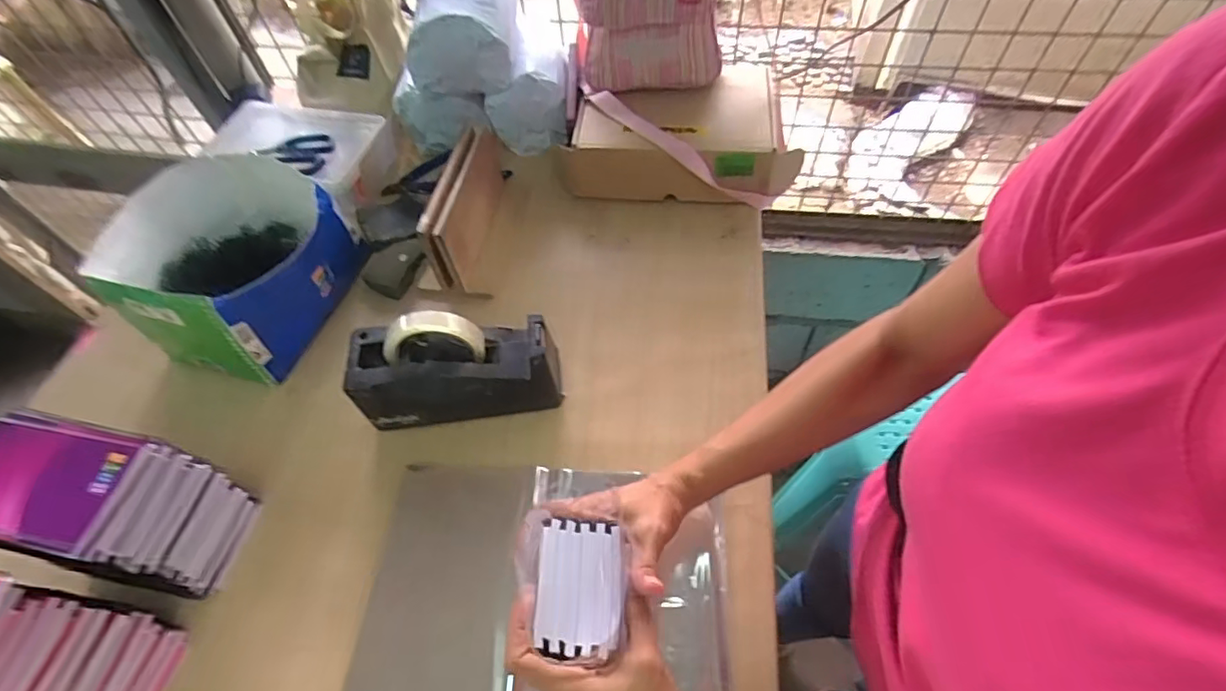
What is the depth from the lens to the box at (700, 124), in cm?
80.7
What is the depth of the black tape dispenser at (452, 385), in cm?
58.3
